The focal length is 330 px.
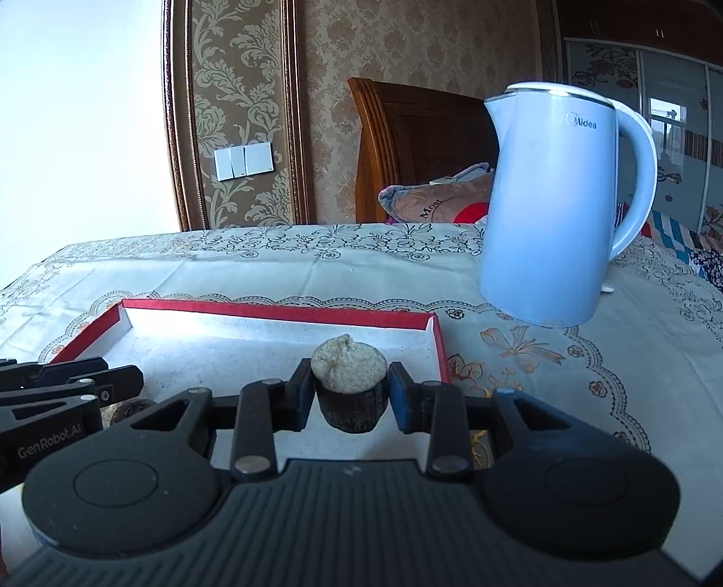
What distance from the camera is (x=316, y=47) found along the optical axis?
0.931 meters

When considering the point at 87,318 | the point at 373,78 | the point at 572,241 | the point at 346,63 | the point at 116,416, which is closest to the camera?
the point at 116,416

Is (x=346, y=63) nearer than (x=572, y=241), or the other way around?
(x=572, y=241)

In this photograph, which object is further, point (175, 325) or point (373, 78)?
point (373, 78)

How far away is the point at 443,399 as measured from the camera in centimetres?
8.5

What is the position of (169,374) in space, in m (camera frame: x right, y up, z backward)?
(-0.154, -0.076, -0.250)

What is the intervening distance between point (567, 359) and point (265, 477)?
0.282 m

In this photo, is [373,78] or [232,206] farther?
[373,78]

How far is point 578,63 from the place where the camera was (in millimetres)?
2253

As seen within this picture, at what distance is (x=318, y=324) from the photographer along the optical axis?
0.907 ft

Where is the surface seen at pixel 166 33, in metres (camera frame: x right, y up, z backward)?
(-0.481, 0.659, -0.594)

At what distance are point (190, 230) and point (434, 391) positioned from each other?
2.986 feet

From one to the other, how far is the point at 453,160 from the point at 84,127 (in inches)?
54.51

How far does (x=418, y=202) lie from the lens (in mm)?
1020

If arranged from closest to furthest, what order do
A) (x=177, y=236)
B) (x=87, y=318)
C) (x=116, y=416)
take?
(x=116, y=416) → (x=87, y=318) → (x=177, y=236)

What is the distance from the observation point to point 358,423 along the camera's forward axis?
0.415 ft

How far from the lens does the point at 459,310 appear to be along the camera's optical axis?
0.324m

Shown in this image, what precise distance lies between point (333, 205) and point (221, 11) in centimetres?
78.6

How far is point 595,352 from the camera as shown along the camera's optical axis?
0.247m

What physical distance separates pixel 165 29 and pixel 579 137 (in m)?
0.945

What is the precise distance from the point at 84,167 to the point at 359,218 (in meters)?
0.963

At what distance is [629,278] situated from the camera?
14.45 inches

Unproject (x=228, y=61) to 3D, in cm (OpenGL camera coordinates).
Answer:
(-34.3, 62.5, -74.4)
